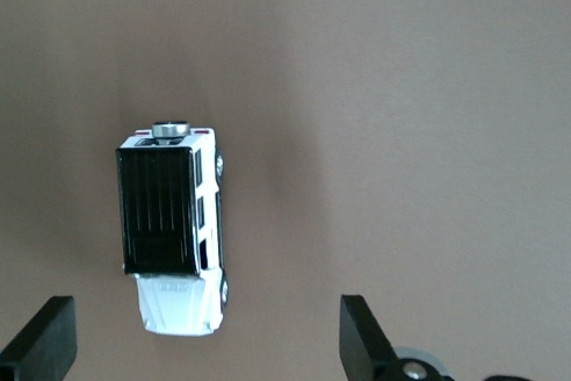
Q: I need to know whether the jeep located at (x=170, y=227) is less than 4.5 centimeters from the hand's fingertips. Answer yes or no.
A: No
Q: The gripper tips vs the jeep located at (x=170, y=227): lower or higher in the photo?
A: Lower
